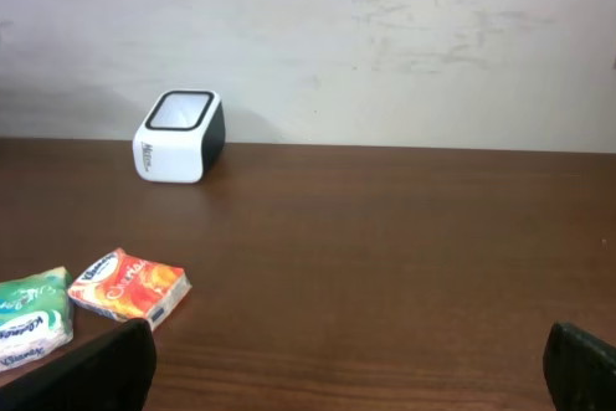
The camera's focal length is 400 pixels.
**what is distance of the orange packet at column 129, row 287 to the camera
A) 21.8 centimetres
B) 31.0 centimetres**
B) 31.0 centimetres

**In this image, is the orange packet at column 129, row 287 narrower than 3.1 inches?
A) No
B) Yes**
B) Yes

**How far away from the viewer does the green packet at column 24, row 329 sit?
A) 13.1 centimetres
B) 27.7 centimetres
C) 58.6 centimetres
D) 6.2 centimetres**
B) 27.7 centimetres

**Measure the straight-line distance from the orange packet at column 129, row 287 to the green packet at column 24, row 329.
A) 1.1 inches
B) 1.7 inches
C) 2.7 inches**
C) 2.7 inches

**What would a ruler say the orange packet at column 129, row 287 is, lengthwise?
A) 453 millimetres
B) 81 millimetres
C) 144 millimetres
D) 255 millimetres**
B) 81 millimetres

